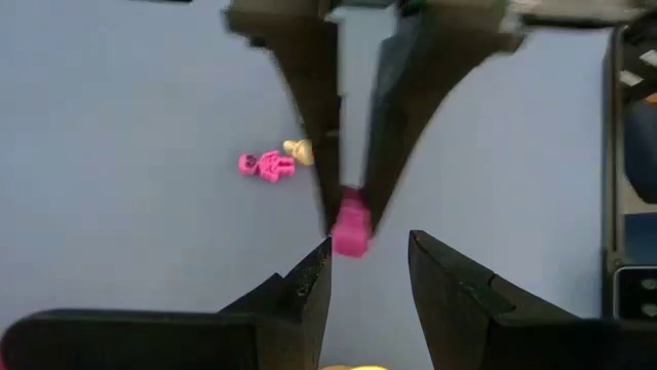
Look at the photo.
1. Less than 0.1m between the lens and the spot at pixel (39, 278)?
No
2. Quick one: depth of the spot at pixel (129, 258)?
0.188m
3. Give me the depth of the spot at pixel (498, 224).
0.254m
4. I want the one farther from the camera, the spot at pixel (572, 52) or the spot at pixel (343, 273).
The spot at pixel (572, 52)
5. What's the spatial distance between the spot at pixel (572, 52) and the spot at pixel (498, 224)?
0.224m
